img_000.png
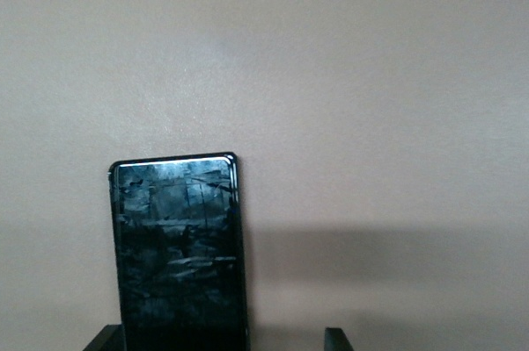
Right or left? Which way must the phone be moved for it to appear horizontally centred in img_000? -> right
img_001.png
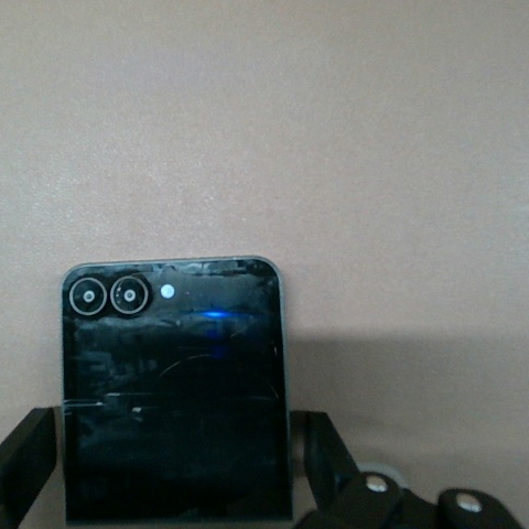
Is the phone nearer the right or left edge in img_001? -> left
